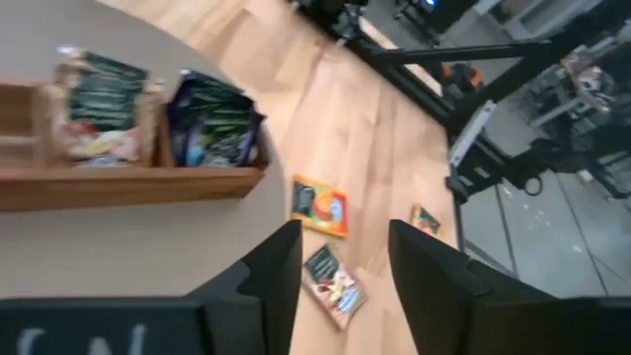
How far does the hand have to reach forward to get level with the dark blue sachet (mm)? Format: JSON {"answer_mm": 172}
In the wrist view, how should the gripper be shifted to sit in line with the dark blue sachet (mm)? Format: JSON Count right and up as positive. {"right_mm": -99, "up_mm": 8}
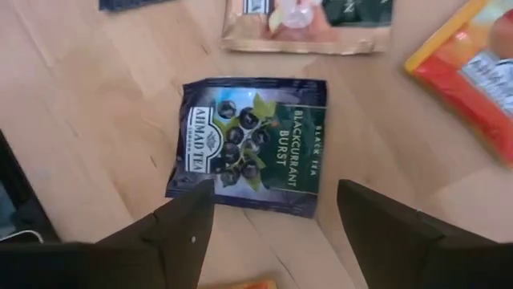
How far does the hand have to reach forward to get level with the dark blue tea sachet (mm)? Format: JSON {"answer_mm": 22}
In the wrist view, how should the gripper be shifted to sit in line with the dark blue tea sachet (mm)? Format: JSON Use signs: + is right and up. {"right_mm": -12, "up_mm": 12}
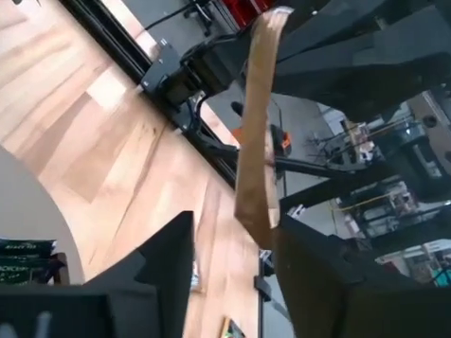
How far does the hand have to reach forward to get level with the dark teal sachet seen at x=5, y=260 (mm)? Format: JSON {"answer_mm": 79}
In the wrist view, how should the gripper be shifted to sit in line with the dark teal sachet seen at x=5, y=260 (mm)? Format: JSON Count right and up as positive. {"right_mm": -148, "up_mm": -73}
